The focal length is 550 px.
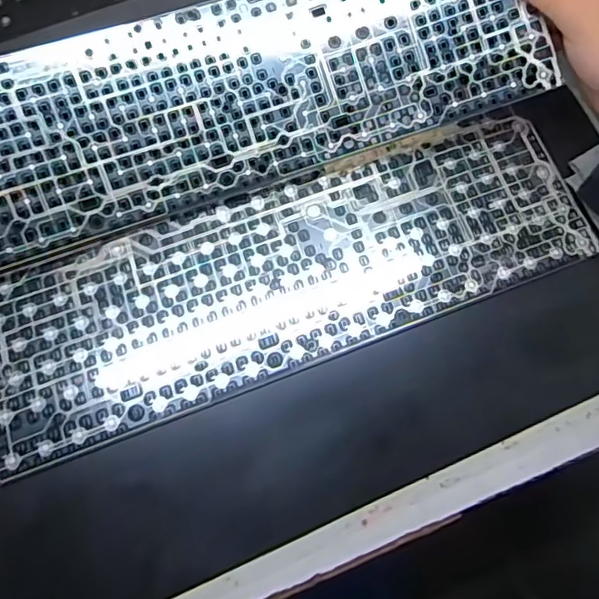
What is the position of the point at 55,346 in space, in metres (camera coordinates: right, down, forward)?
(-0.147, 0.024, 0.358)

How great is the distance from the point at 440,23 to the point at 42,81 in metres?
0.25

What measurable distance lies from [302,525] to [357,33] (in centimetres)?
29.4

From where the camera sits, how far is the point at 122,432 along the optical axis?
13.76 inches

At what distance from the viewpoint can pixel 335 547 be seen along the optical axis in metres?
0.34

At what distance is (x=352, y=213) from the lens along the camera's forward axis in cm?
36.1

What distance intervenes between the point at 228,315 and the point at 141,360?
0.06 m

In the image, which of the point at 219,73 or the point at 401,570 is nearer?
the point at 219,73

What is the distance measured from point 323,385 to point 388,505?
74 millimetres

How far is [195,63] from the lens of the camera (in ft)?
1.10

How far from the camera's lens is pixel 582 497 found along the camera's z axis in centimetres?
55.4

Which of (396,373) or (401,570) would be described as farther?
(401,570)

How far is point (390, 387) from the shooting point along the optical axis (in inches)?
13.49

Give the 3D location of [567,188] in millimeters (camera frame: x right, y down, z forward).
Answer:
(183, -76, 357)

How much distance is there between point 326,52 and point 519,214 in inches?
6.59

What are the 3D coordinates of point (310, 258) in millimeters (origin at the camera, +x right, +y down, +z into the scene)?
(8, -29, 358)

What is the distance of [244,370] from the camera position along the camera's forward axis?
0.35m

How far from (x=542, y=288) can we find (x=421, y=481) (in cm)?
13.8

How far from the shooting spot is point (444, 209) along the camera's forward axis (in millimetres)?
358

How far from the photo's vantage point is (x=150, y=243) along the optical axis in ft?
1.20
